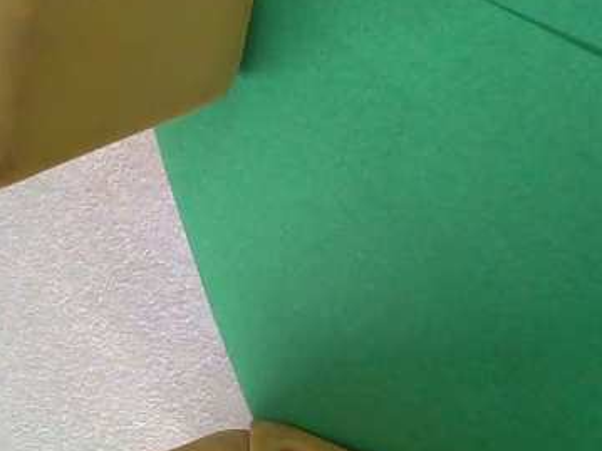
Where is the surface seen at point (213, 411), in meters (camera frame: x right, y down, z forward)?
(-0.013, 0.028, 0.098)

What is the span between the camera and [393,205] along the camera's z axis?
0.07 meters

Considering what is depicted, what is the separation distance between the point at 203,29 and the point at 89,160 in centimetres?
4.0

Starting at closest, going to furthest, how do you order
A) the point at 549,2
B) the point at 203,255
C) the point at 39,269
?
the point at 549,2
the point at 203,255
the point at 39,269

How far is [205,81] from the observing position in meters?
0.07

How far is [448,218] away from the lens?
69 millimetres

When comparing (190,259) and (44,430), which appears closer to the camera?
(190,259)

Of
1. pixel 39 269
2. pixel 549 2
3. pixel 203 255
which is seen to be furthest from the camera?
pixel 39 269

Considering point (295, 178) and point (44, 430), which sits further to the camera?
point (44, 430)

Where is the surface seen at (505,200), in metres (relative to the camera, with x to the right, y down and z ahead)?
(0.020, -0.002, 0.066)

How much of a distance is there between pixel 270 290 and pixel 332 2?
0.04 meters

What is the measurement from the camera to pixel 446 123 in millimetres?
67

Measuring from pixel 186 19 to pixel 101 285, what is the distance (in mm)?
54

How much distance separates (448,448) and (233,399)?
1.32 inches

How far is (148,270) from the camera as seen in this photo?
0.319 feet

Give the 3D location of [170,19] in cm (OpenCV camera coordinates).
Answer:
(-1.2, -1.9, 6.0)

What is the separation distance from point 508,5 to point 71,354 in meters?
0.09

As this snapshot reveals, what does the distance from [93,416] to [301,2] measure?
3.10 inches

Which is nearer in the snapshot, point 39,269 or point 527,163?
point 527,163

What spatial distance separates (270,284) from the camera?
3.25 inches

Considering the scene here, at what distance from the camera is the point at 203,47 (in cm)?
6.7

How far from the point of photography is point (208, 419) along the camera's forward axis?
0.10m

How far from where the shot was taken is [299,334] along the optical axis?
82 millimetres
